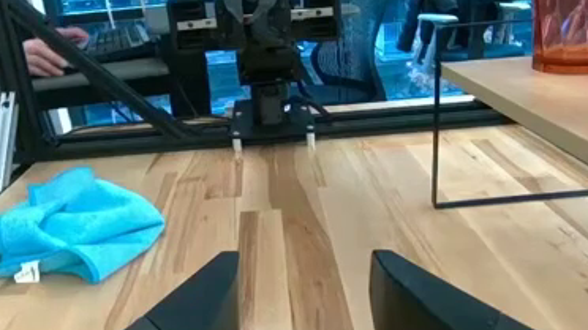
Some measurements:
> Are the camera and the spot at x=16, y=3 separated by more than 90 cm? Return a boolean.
false
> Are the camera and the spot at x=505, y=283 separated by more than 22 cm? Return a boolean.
true
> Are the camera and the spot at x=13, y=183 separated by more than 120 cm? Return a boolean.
false
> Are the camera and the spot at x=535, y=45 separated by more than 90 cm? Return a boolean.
false
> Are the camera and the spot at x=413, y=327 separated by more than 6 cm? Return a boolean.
true
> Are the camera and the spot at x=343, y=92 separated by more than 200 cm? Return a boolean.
true
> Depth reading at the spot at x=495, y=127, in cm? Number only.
77.5
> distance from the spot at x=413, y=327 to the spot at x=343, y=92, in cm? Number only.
281.2
